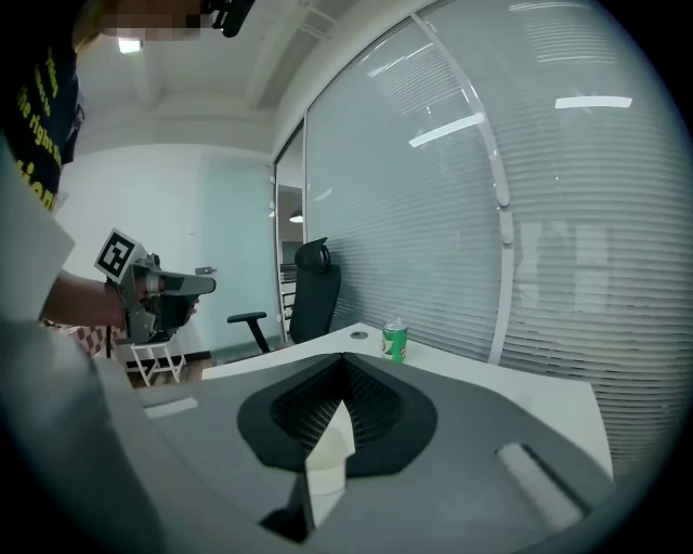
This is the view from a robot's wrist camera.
Input: How far back from the lens is the point at column 227, row 171? Answer in m. Reply in plain English.
Output: Close to 1.478m.
Input: Camera distance of the point at column 341, row 198? Answer in m. Reply in plain English.
Output: It's roughly 0.813m from the lens.
Input: Would you say the point at column 416, row 239 is behind the point at column 369, row 203, depth-wise, from the camera's view? (Y/N)
Output: N.
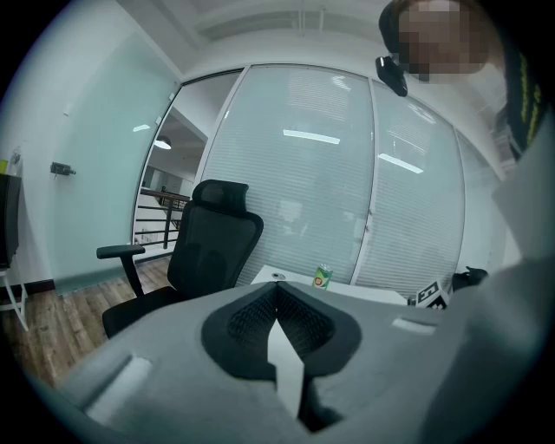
Input: How far back from the lens is the point at column 364, row 159? Answer in m. Reply in plain English.
Output: Close to 0.665m.
Input: Camera distance of the point at column 235, row 257? Answer in m. Reply in plain English.
Output: It's roughly 0.595m from the lens.
Input: Would you say the point at column 266, row 145 is behind the point at column 240, row 255, depth-wise, from the camera's view? (Y/N)
Output: Y.
